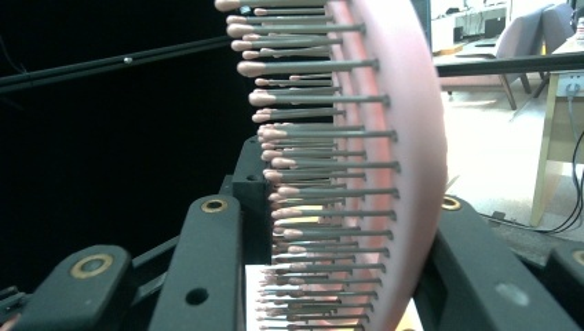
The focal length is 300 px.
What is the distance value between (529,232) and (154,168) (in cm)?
163.4

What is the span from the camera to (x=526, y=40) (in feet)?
8.078

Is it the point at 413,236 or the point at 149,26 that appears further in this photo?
the point at 149,26

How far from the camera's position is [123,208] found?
110.9 centimetres

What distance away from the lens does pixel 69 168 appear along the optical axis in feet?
3.260

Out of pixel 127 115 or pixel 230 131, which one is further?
pixel 230 131

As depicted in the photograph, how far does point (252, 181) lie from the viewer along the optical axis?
81mm

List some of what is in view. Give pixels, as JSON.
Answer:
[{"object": "bristles", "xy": [310, 179]}]

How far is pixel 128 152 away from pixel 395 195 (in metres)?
1.191

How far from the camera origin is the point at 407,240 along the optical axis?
0.063 metres

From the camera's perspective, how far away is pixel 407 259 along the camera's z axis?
65 mm

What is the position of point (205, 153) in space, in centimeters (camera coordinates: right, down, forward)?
(-35.6, -4.8, 124.7)

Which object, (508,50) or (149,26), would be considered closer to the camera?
(149,26)

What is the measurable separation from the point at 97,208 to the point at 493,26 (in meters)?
4.608

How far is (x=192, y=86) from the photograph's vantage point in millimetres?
1157

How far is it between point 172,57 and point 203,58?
0.115 metres

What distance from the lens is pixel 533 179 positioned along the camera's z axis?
5.519ft

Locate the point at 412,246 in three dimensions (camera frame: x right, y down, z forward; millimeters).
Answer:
(26, 17, 63)
